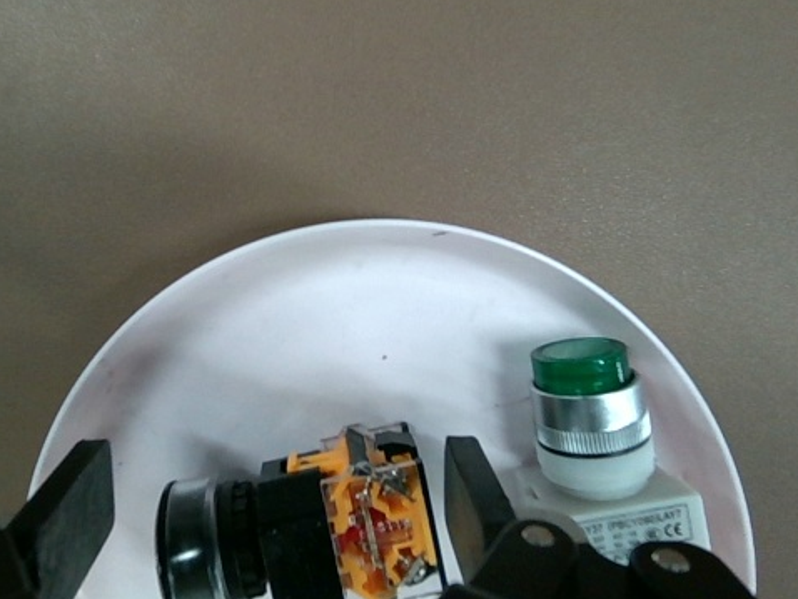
Is the green switch located at (590,429) left or right of the gripper, and by how much in cm? Round it. Answer in JSON. Use signs: + is left.
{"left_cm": -7}
